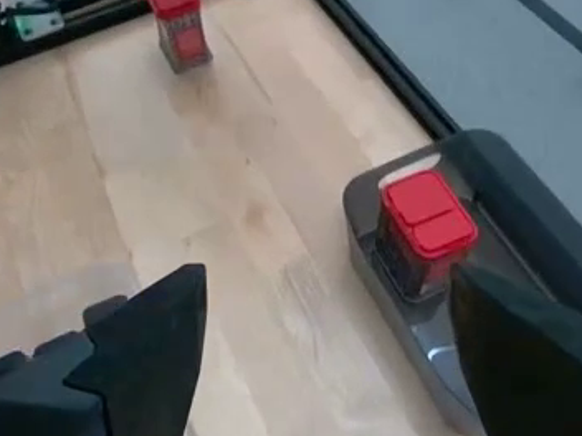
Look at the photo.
[request] In this picture, the red-topped box at (429, 232) is left of the gripper or right?
[reply] Right.
[request] In the approach direction, what's the distance between the fingertips and the red-topped box at (429, 232)? (Unit: m) A rough figure will do.
[reply] 0.24 meters.
